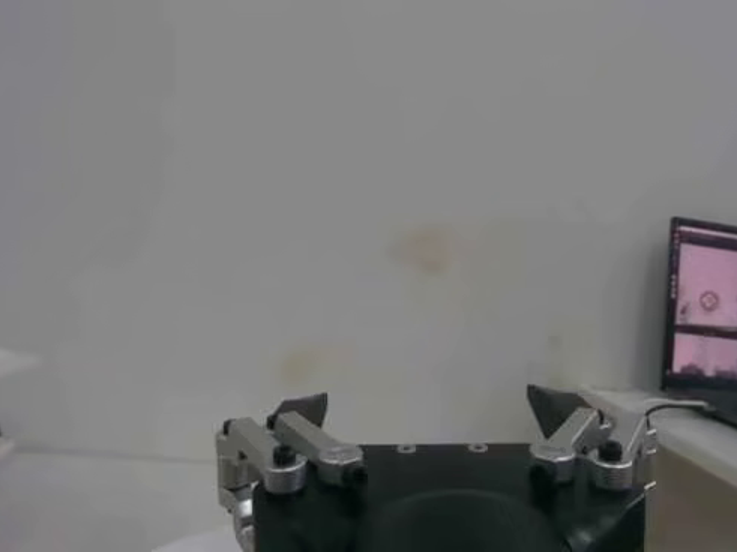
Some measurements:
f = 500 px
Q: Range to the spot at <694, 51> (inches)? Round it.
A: 28 in.
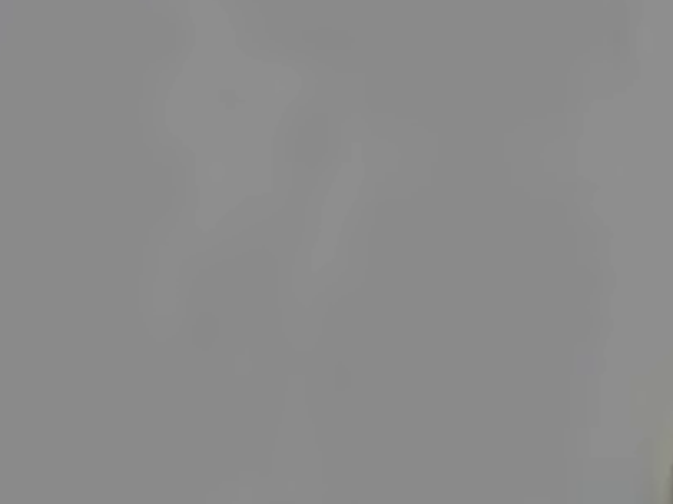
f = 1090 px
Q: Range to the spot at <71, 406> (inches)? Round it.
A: 22 in.
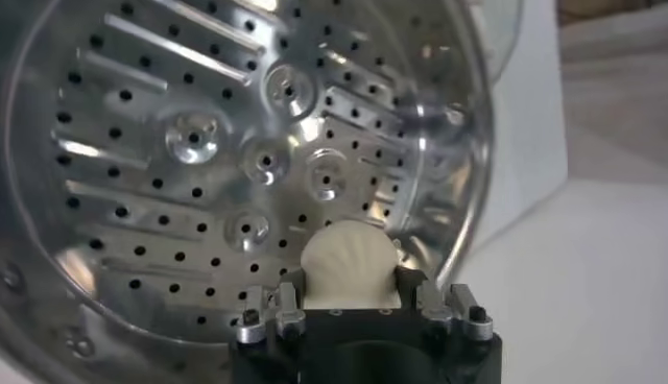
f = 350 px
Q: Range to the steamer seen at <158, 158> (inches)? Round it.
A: 8 in.
